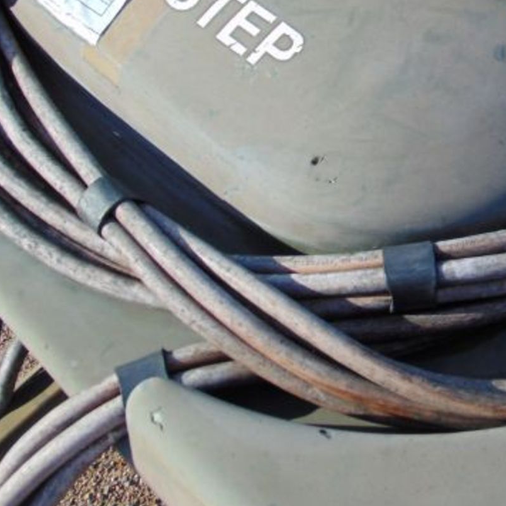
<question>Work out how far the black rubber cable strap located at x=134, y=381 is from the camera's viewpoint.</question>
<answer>123 cm, roughly.</answer>
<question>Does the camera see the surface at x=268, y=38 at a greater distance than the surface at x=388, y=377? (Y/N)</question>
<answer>Y</answer>
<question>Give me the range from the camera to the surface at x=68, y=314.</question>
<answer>Maybe 135 cm.</answer>
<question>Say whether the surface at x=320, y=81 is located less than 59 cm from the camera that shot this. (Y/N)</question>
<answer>N</answer>
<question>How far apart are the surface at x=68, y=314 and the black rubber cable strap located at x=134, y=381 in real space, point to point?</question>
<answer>Around 15 cm, point to point.</answer>
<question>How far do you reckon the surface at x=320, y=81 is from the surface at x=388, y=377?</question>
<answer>I'd say 28 cm.</answer>
